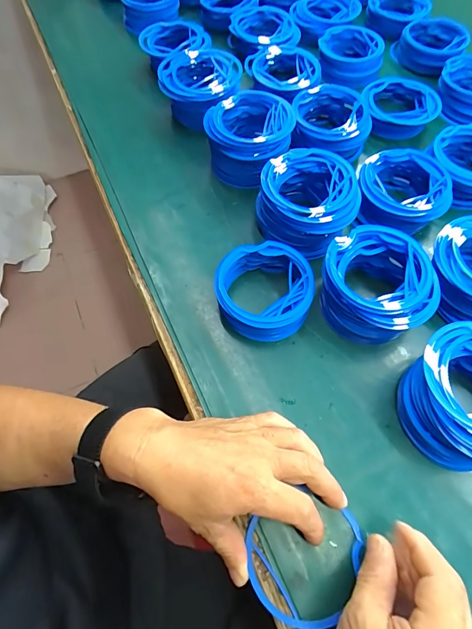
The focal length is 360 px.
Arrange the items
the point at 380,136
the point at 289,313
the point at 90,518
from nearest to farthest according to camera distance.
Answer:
the point at 289,313, the point at 90,518, the point at 380,136

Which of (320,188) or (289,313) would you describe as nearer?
(289,313)

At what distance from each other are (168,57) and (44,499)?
0.593m

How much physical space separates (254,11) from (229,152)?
1.086 ft

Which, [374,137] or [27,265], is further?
[27,265]

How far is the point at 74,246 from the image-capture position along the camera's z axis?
1349 mm

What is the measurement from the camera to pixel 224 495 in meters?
0.252

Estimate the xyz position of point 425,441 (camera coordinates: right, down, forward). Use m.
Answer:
(0.165, 0.110, 0.314)

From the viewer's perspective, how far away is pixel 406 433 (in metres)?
0.326

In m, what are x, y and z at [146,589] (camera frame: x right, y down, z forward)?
(-0.110, 0.338, 0.443)

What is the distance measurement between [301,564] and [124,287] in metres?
1.101

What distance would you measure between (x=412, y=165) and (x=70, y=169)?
53.14 inches

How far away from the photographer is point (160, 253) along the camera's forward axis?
1.367 ft

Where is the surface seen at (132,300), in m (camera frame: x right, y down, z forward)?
(-0.359, -0.049, 1.246)

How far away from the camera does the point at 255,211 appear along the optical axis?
1.467 feet

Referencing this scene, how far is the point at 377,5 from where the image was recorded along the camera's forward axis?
619mm

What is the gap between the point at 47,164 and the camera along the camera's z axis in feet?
4.592

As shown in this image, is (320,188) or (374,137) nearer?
(320,188)

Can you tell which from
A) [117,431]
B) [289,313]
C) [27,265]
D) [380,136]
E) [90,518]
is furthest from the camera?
[27,265]

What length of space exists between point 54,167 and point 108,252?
440mm

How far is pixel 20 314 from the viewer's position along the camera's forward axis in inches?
49.08

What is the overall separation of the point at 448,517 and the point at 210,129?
0.454 metres

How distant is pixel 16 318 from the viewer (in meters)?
1.240
